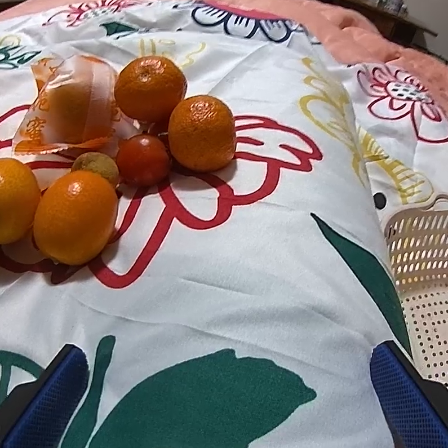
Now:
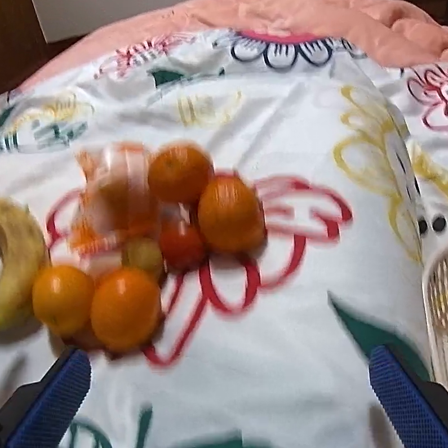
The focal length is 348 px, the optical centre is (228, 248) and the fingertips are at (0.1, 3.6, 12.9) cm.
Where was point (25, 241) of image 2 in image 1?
out of view
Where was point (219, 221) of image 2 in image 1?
[198, 130]
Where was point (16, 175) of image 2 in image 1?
out of view
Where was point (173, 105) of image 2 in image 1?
[135, 44]
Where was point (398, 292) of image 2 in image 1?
[370, 228]
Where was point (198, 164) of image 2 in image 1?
[174, 78]
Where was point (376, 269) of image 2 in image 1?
[349, 201]
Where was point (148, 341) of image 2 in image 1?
[99, 259]
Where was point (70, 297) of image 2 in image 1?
[12, 194]
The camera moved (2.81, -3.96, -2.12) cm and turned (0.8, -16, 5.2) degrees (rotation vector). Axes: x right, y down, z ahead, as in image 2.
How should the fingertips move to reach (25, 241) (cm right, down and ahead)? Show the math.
Match in image 1: out of view, so can't triangulate
Depth ≈ 19.0 cm
Right of the camera ≈ -12.6 cm
Down from the camera ≈ -0.4 cm
Offset = (right, down, depth) - fingertips = (-12.6, -0.4, 19.0) - (0.1, 3.6, 12.9) = (-12.7, -4.0, 6.1) cm
Between the fingers? no
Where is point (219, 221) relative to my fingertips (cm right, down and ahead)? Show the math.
Match in image 1: (198, 130)
Lens distortion: small
With the camera's turn undone = (198, 130) rotated by (-0.8, 16, -5.2) degrees = (285, 133)
Parallax in y = 133 - 221 = -88 px
Pixels from centre = 133 - 248 = -115 px
Depth = (focal length × move down - pixels from centre × move ahead) / parallax = (348 × (-3.96) - (-115) × (-2.12)) / (-88) = (-1378.08 - 243.8) / (-88) = -1621.88 / (-88) = 18.4 cm
Right of the camera = (x - centre x) × depth / focal length = (219 - 228) × 18.4 / 348 = -0.5 cm
Down from the camera = (y - centre y) × depth / focal length = (221 - 248) × 18.4 / 348 = -1.4 cm
Offset = (right, down, depth) - fingertips = (-0.5, -1.4, 18.4) - (0.1, 3.6, 12.9) = (-0.6, -5.0, 5.5) cm
Between the fingers? no
